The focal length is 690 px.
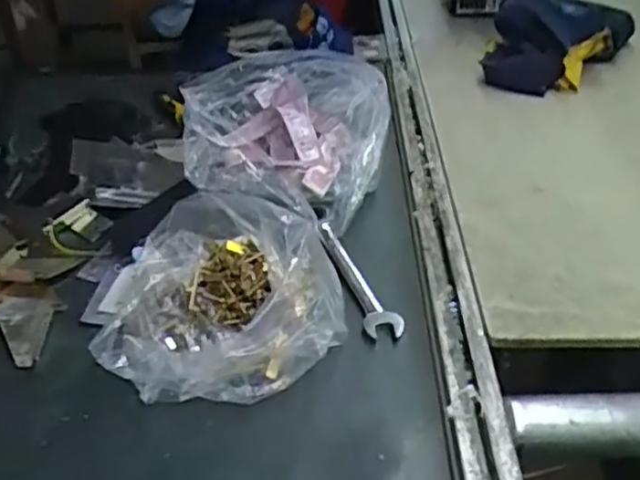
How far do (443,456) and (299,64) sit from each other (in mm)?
441

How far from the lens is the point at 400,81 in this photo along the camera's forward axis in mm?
987

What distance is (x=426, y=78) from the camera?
1.041 meters

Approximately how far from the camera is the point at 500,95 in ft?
3.097

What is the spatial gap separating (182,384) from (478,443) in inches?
8.80

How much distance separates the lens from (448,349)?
0.575m

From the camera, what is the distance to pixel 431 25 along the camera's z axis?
47.26 inches

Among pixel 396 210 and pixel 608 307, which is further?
pixel 396 210

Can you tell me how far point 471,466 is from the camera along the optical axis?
48.3cm

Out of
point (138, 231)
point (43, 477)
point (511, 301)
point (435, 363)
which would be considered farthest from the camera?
point (138, 231)

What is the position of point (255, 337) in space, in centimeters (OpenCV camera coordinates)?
(-4.9, 7.3, 51.8)

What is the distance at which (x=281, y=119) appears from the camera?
2.357 feet

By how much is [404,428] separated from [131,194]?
0.409 m

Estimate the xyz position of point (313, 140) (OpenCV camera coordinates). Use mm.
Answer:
(-7, -105, 721)

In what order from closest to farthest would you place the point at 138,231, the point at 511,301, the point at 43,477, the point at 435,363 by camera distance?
the point at 43,477 → the point at 435,363 → the point at 511,301 → the point at 138,231

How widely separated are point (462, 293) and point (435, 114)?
0.371m

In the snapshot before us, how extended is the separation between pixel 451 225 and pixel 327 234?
0.133 meters

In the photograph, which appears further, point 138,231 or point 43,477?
point 138,231

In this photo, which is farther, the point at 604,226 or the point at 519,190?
the point at 519,190

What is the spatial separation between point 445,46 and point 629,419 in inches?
29.02

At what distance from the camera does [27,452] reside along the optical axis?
1.622 feet

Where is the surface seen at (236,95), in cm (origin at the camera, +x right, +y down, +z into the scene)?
(-9.3, -16.3, 77.1)

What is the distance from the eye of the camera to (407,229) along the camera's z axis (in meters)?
0.706
